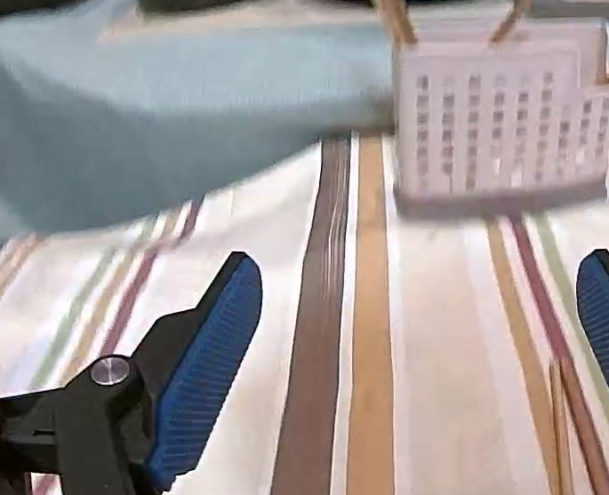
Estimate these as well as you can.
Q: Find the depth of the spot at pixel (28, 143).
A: 61.2 cm
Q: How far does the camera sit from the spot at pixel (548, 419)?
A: 27.9 cm
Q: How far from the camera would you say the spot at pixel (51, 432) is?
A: 8.1 cm
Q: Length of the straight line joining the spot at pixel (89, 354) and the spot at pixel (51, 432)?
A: 30.7 cm
